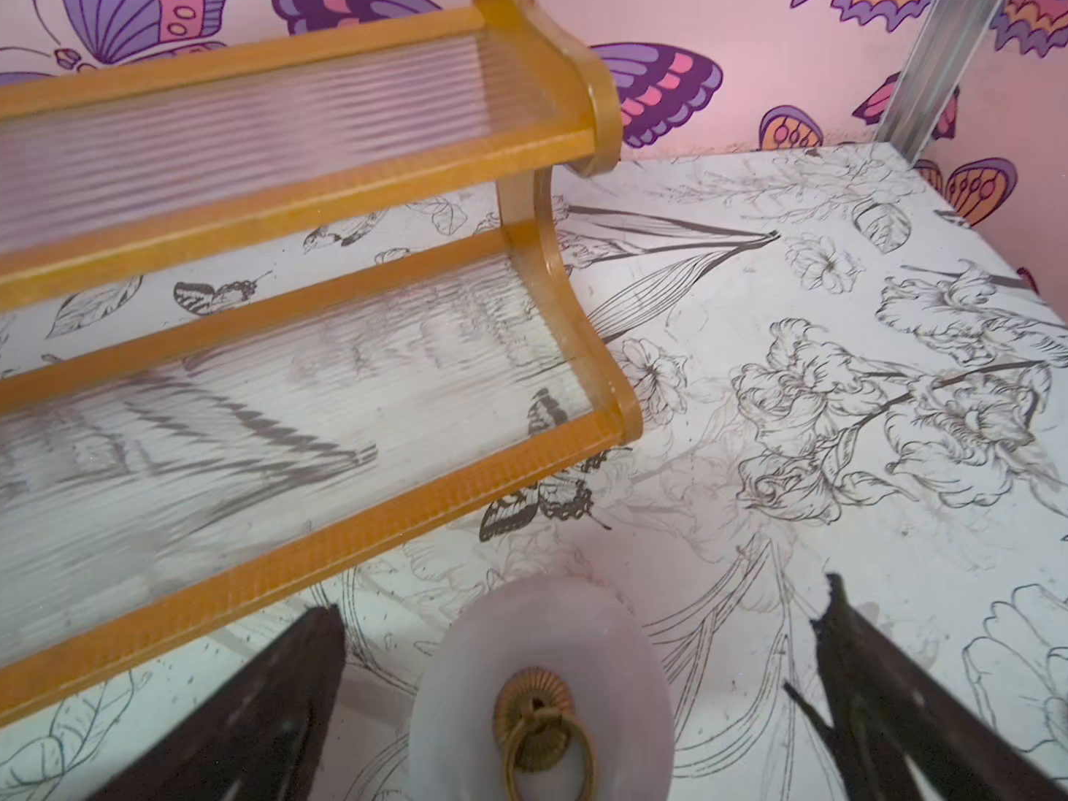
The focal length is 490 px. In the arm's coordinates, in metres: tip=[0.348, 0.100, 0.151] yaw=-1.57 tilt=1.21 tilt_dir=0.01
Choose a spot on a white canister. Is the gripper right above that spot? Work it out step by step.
White canister: pixel (537, 690)
Going straight down, the gripper lands at: (583, 695)
Gap right in the picture ≈ -0.012 m
Gap up in the picture ≈ 0.001 m
Picture right, in the arm's axes = (cos(yaw), sin(yaw)) = (cos(-1.57), sin(-1.57)) = (0.001, -1.000)
Picture up, in the arm's axes = (-sin(yaw), cos(yaw)) = (1.000, 0.001)
Move = gap right × picture right + gap up × picture up = -0.012 × (0.001, -1.000) + 0.001 × (1.000, 0.001) = (0.001, 0.012) m
Goal = tip + move = (0.348, 0.100) + (0.001, 0.012) = (0.349, 0.112) m
Length of the move = √(0.001² + 0.012²) = 0.012 m
Lined up (within 0.02 m)? 0.012 < 0.02, so yes
